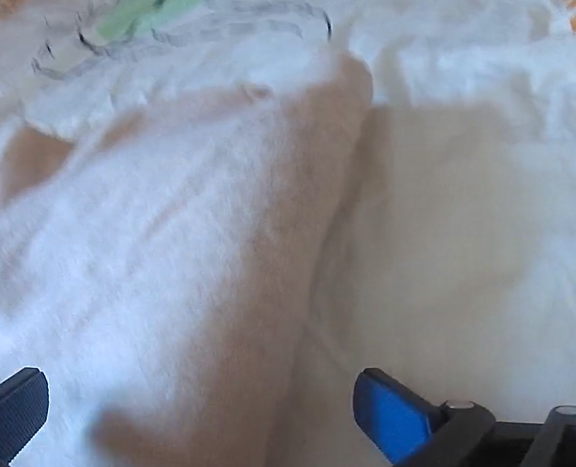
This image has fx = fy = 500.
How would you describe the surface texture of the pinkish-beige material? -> It appears soft and slightly fuzzy, without a distinct printed pattern.
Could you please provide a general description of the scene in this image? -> A pale, pinkish-beige piece of soft fabric lies loosely heaped over a whitish cloth. Dark gripper parts, one of them with a blue area, are visible along the lower edge. A pale green patch and some darker markings appear blurred at the top.
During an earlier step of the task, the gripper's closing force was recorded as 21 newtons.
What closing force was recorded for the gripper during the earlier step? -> 21 newtons
Find the depth of the point near 144,249. -> Approx. 161mm
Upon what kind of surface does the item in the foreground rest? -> It rests on a whitish cloth surface.
